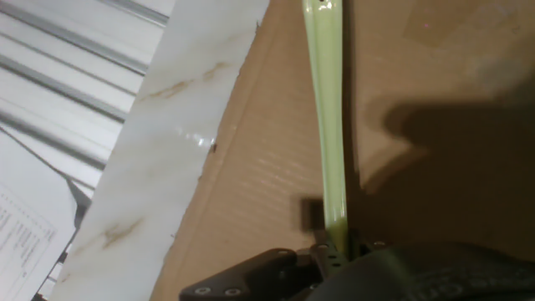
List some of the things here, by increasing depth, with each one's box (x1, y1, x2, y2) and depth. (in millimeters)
brown cardboard sheet: [151, 0, 535, 301], 292 mm
white printed paper: [0, 132, 76, 301], 333 mm

